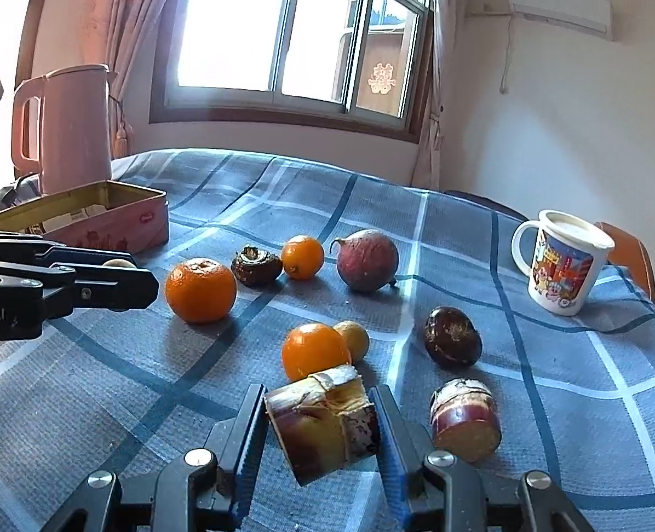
further back: the point at (388, 190) or the point at (289, 445) ... The point at (388, 190)
lens-to-point at (53, 184) distance ... 40.3 cm
spatial distance the point at (53, 184) to the pink kettle near (63, 127) ... 9.5 cm
farther object (the pink kettle near (63, 127) | the point at (480, 310)) ... The pink kettle near (63, 127)
point-to-point distance the point at (289, 445)–the point at (95, 208) ... 41.5 cm
sensor-to-point at (197, 352) distance ... 18.0 cm
dist the point at (480, 310) to the point at (197, 352) ... 24.1 cm
